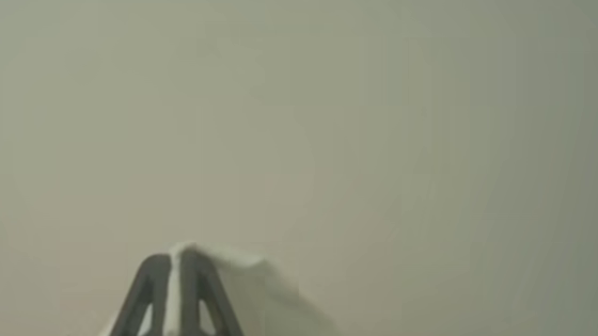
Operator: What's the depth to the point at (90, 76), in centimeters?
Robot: Approx. 31.2 centimeters.
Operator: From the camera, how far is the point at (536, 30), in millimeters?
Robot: Approx. 307 millimeters.
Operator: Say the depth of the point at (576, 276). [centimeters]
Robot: Approx. 32.5 centimeters.
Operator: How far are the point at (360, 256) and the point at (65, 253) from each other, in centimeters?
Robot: Approx. 19.2 centimeters.
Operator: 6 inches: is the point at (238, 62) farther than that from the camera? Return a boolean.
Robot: True
